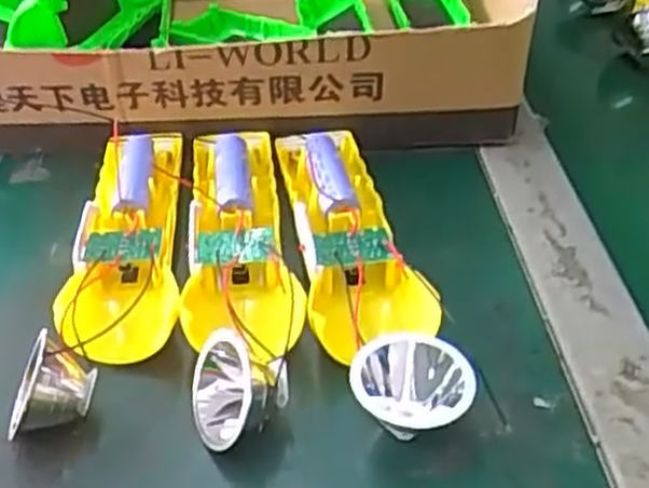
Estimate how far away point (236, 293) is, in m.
0.370
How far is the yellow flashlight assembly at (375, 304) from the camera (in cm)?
38.4
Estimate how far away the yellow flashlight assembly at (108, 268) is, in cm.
39.1
